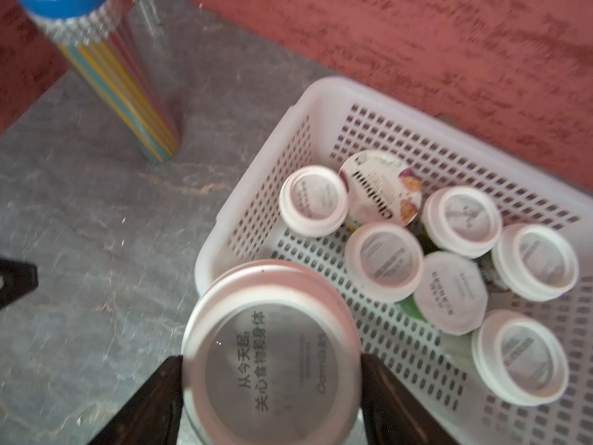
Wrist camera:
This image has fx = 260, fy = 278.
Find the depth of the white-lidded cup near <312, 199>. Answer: 27.0 cm.
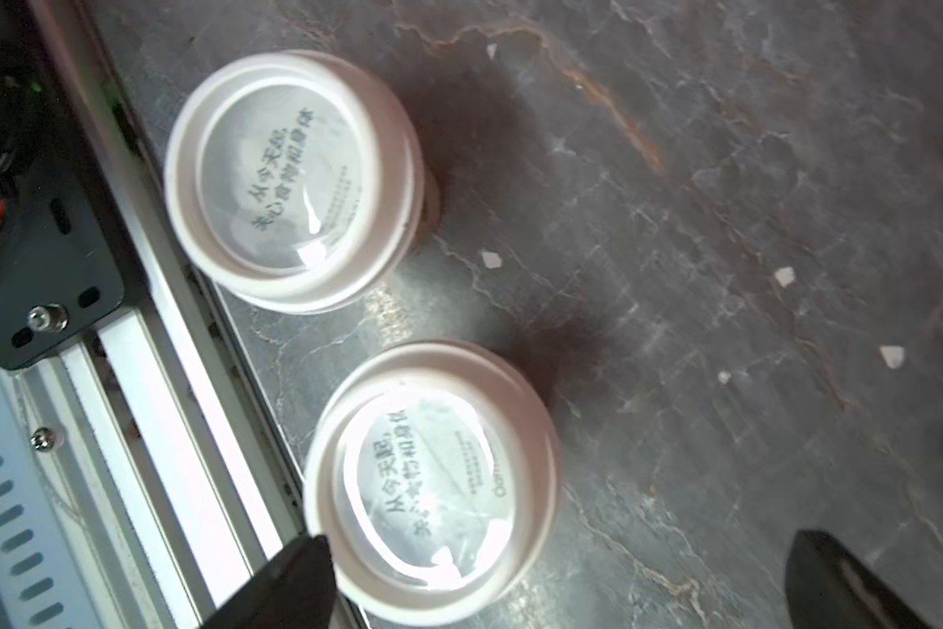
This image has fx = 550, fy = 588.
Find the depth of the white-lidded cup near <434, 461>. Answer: 15.9 cm.
